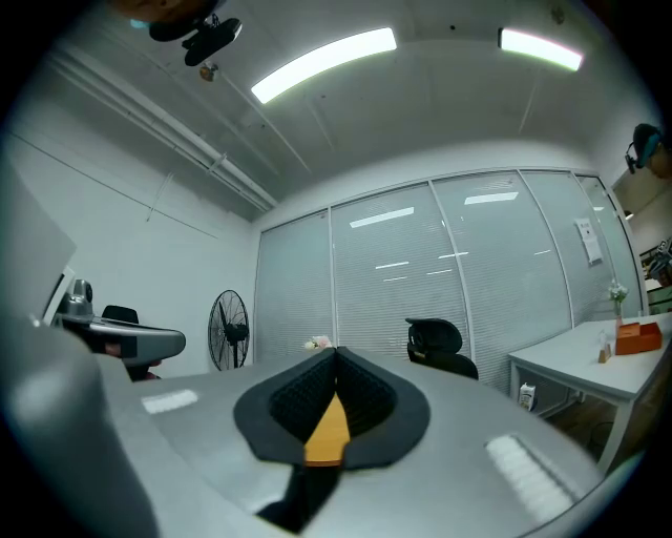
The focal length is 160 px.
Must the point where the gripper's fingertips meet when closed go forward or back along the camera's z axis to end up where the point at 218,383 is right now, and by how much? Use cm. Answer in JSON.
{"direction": "back", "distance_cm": 5.4}

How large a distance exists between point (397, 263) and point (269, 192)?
7.448 feet

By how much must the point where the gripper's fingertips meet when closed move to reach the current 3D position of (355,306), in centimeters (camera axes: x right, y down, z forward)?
(17.7, 28.2, 127.4)

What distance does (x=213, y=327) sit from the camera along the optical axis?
1.366 metres

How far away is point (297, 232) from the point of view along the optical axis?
187.6cm

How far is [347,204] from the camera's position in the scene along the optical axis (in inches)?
66.96

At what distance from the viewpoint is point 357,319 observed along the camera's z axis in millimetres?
1339

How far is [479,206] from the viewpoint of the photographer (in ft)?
3.684

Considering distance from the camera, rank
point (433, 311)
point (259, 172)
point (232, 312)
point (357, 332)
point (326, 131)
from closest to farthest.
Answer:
point (433, 311), point (357, 332), point (232, 312), point (326, 131), point (259, 172)

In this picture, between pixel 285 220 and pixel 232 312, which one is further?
pixel 285 220

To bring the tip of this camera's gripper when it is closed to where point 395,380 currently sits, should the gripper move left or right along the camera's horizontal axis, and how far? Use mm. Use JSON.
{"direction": "right", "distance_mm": 34}

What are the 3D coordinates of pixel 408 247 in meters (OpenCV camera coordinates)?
(0.639, -0.186, 1.319)

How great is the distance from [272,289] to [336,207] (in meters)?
1.217

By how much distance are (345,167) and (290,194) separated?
2.841 ft

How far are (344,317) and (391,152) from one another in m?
1.956

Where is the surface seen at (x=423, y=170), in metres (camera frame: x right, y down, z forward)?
(0.934, -1.046, 1.418)

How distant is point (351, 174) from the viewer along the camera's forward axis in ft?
5.808

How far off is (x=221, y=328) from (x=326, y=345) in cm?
128.6

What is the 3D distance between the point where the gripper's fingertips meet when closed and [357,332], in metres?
1.317

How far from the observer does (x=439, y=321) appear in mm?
586

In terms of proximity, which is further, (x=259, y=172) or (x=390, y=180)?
(x=259, y=172)

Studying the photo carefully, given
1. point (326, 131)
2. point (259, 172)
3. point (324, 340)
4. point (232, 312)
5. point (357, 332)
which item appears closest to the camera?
point (324, 340)

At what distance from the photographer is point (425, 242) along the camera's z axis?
1.267 metres

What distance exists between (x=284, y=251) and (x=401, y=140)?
206.7 cm

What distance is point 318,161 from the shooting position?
2.079m

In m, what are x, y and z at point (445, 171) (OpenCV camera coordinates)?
(1.143, -1.011, 1.317)

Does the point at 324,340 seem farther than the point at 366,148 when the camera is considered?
No
